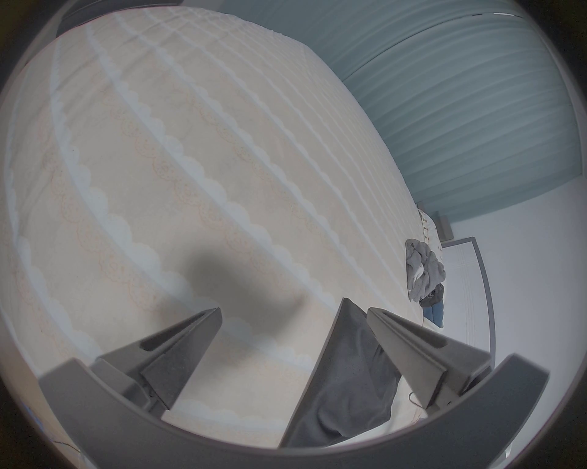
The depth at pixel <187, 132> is 118 millimeters.
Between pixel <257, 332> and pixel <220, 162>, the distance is 158 millimeters.
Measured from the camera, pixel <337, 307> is 190 millimeters away.
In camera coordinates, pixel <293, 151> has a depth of 207 millimeters.
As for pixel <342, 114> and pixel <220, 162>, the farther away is pixel <342, 114>.
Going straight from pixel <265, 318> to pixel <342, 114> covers 577 millimeters.
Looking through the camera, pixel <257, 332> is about 120 millimeters away.
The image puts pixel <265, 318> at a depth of 128 millimeters.
